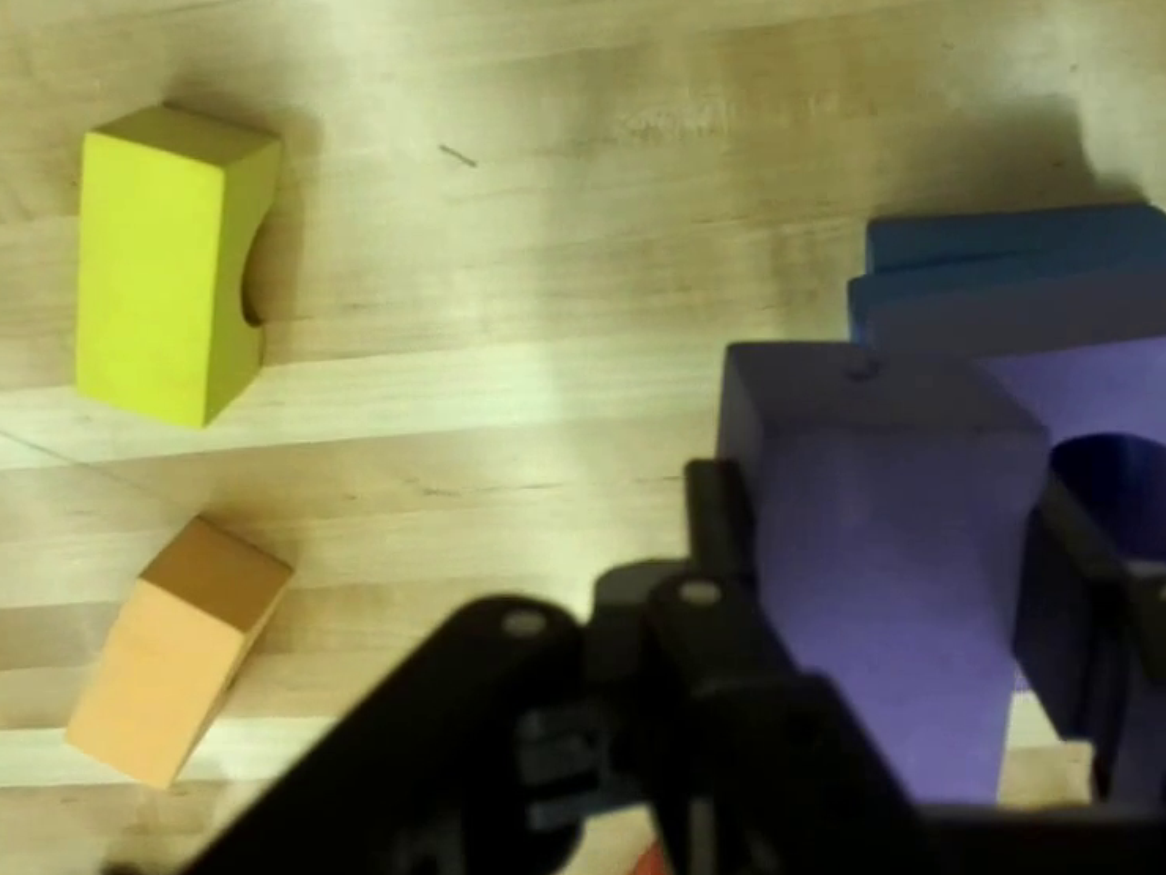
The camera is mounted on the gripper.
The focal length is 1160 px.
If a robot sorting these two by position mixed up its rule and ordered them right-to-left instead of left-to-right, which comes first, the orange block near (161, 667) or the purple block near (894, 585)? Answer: The purple block.
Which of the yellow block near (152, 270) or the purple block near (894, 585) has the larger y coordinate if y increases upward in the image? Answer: The yellow block.
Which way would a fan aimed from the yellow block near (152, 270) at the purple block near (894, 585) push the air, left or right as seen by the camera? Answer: Right.
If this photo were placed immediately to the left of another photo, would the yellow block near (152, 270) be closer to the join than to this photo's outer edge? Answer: No.
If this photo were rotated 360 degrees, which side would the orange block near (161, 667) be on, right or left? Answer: Left.
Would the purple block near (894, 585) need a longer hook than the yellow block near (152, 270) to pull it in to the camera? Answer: No.
